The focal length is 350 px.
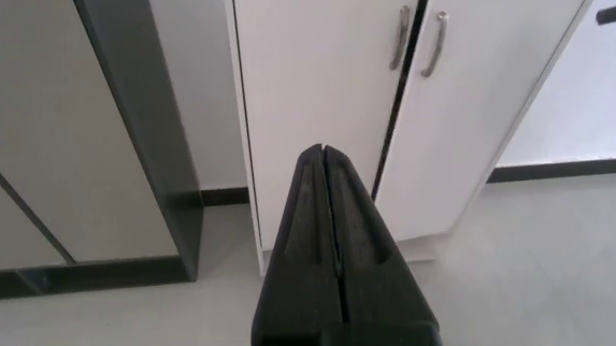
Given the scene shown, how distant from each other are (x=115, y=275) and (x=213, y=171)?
37.6 cm

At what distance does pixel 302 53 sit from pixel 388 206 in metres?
0.474

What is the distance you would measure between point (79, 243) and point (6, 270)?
0.208m

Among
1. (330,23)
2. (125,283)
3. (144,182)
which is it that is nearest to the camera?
(330,23)

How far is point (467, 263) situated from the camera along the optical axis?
3.350 ft

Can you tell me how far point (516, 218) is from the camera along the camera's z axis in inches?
44.56

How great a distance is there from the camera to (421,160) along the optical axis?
753 mm

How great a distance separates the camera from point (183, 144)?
901 mm

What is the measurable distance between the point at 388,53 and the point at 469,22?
0.146 meters

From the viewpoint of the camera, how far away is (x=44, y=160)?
1.911 ft

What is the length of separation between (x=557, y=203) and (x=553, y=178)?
0.107m

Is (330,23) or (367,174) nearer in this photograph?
(330,23)

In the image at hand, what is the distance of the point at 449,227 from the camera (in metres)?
0.905

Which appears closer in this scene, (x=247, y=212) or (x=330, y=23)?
(x=330, y=23)

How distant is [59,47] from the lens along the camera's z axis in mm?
456

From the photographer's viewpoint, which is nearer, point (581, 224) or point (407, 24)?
point (407, 24)

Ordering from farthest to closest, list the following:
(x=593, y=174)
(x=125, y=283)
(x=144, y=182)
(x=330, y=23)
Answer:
1. (x=593, y=174)
2. (x=125, y=283)
3. (x=144, y=182)
4. (x=330, y=23)

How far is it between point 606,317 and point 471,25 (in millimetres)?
911

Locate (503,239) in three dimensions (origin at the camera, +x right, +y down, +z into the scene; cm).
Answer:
(59.3, 20.1, 108.1)

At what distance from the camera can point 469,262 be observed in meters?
1.024

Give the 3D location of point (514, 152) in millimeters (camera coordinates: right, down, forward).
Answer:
(690, -70, 1193)

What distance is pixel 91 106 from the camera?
524 mm

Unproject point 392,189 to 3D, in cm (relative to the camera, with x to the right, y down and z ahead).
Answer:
(19.3, 3.8, 80.7)
